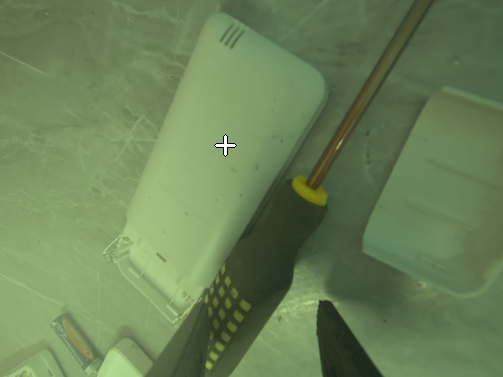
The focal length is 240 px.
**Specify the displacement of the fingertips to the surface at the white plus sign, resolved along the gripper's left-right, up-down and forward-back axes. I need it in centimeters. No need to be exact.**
Left by 1 cm; up by 5 cm; forward by 3 cm.

